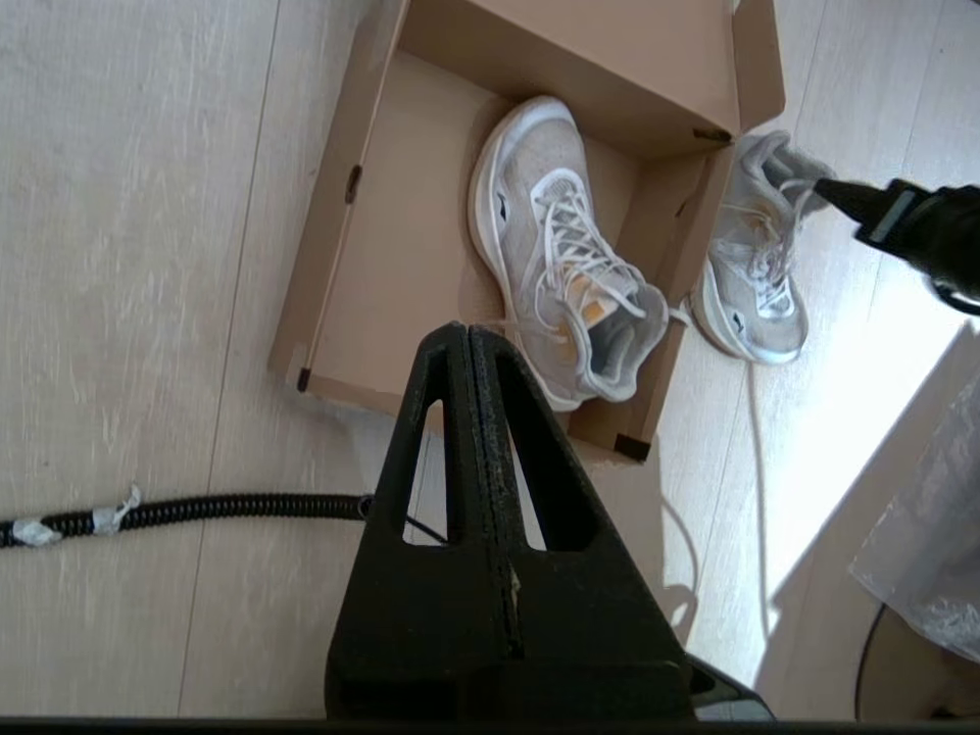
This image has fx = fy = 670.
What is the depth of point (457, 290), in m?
0.639
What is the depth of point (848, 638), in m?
0.957
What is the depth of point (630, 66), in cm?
54.8
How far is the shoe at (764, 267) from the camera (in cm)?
71.1
